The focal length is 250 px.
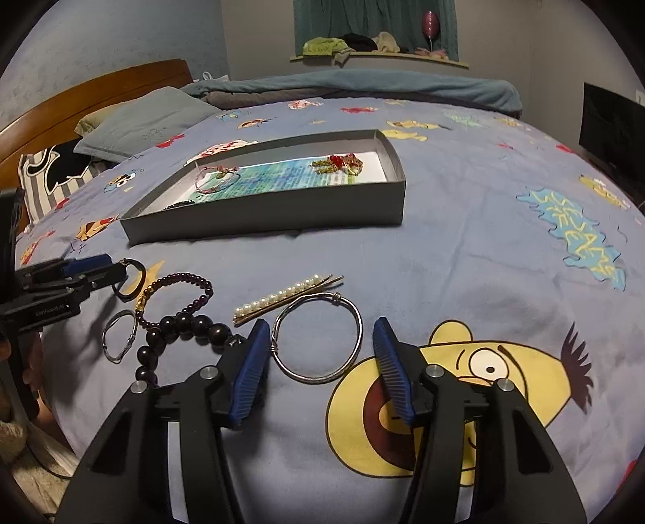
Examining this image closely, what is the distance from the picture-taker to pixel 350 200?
0.566ft

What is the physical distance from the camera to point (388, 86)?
902 mm

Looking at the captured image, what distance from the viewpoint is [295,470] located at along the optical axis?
0.274ft

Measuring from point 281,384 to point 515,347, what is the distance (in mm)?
127

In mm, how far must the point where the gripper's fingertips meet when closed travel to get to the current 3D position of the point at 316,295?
21

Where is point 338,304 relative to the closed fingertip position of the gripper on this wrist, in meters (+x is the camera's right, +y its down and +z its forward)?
(0.009, -0.014, 0.004)

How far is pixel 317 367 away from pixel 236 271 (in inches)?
3.55

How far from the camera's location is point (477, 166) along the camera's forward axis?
269 millimetres

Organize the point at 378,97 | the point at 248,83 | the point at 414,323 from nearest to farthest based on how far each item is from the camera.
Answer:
the point at 414,323 → the point at 378,97 → the point at 248,83

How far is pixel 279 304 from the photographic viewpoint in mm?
139

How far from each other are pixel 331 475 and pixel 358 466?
0.013 metres

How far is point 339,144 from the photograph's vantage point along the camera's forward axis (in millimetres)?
317

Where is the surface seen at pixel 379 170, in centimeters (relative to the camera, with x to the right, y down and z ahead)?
(6.9, -10.7, 26.5)

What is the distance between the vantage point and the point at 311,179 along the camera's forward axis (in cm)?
27.3

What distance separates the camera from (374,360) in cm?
11.2

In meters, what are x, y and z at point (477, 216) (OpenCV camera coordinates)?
(0.138, -0.042, 0.182)

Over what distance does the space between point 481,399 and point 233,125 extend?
89.0 centimetres

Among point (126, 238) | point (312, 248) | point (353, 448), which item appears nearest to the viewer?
point (353, 448)

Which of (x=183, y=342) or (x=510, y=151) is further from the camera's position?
(x=510, y=151)

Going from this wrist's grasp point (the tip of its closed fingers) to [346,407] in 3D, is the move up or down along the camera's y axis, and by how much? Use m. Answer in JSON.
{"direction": "down", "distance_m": 0.029}

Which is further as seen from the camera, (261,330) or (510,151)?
(510,151)

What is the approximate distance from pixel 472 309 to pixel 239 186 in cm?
28.4

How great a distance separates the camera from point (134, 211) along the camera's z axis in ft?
0.767

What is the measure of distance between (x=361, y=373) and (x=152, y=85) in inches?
72.85

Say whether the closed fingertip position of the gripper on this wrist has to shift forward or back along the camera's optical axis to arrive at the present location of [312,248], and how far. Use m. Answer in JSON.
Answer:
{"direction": "forward", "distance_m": 0.043}

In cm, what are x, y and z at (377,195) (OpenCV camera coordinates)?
(4.1, -4.8, 16.7)

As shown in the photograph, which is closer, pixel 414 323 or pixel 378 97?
pixel 414 323
